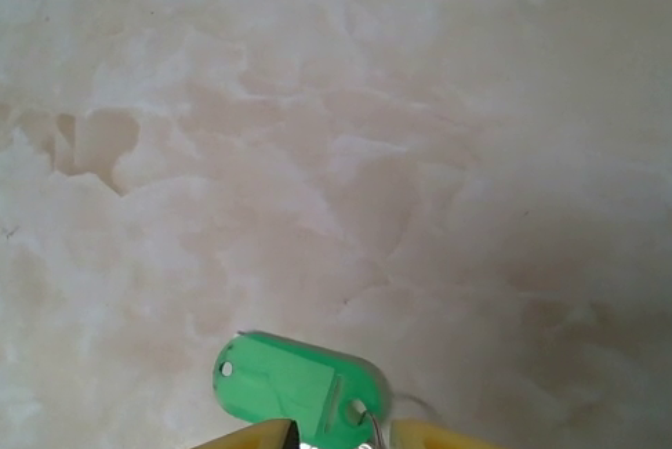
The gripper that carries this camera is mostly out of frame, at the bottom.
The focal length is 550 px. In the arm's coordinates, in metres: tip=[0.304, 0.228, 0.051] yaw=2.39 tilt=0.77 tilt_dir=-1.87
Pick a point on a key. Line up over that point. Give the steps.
Key: at (301, 387)
Spot straight below the gripper: (406, 423)
Error right in the image ≈ -0.027 m
Error up in the image ≈ 0.008 m
Image right, in the arm's axes = (cos(yaw), sin(yaw)) = (cos(2.39), sin(2.39)) = (-0.731, 0.683)
Image up, in the arm's axes = (-sin(yaw), cos(yaw)) = (-0.683, -0.731)
Move = error right × image right + error up × image up = -0.027 × (-0.731, 0.683) + 0.008 × (-0.683, -0.731) = (0.014, -0.024) m
New position = tip + move = (0.304, 0.228) + (0.014, -0.024) = (0.318, 0.204) m
Length of the move = √(0.014² + (-0.024)²) = 0.028 m
Already lined up (within 0.02 m)? 0.028 ≥ 0.02, so no
